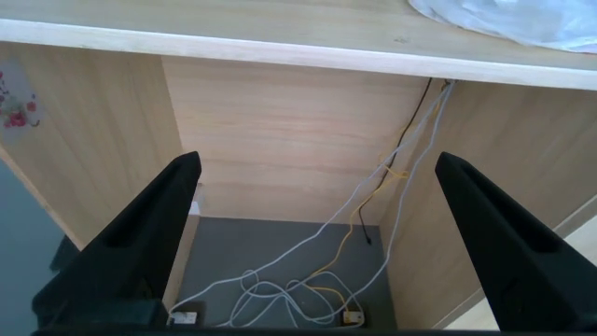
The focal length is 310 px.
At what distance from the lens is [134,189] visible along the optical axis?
69.8cm

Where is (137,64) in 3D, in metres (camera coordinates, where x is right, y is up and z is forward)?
(-0.346, 0.246, 0.667)

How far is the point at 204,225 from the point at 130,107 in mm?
652

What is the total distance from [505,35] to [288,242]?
0.996 metres

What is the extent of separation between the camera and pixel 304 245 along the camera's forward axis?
1.193 meters

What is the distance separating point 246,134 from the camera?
94.7 cm

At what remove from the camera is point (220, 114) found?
0.894 m

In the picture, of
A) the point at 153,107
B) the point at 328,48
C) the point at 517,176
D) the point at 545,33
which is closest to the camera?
the point at 328,48

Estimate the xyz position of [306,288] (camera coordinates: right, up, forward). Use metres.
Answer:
(0.021, -0.374, 1.097)

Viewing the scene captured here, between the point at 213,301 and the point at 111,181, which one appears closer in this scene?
the point at 111,181

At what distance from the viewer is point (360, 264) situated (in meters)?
1.167

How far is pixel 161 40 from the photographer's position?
0.853 feet

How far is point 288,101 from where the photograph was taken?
864mm

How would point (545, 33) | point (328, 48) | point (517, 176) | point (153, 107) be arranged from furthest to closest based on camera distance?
1. point (153, 107)
2. point (517, 176)
3. point (545, 33)
4. point (328, 48)

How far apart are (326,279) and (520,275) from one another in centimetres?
108.6

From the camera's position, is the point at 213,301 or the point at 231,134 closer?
the point at 231,134

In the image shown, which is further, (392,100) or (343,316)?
(343,316)

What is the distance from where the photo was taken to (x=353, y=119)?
2.979 feet

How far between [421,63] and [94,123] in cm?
53.3

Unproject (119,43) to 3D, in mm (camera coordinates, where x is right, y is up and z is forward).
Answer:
(-151, 115, 263)

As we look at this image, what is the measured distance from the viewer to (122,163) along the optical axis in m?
0.640

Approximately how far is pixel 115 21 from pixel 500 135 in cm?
66.4

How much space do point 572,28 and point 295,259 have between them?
1.007 metres
